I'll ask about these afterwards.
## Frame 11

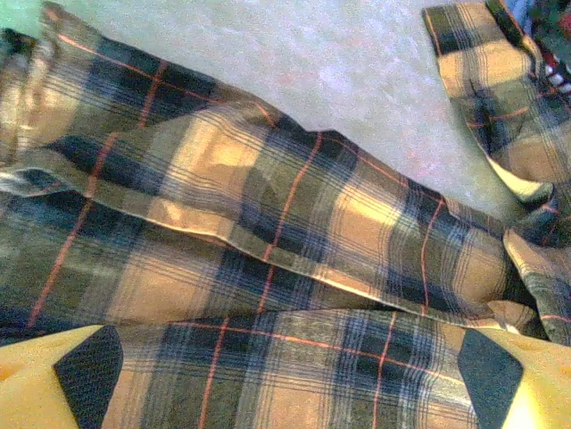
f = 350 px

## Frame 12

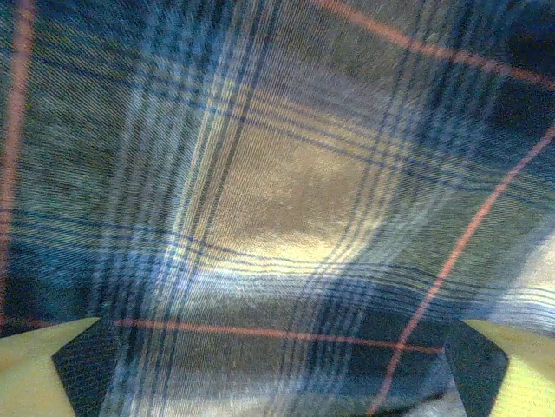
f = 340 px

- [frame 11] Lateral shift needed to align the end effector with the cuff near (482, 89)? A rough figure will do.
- 20cm right
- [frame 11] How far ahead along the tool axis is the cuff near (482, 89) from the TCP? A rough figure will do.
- 33cm
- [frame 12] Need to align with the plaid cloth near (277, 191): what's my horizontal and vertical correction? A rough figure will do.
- 0cm left, 3cm up
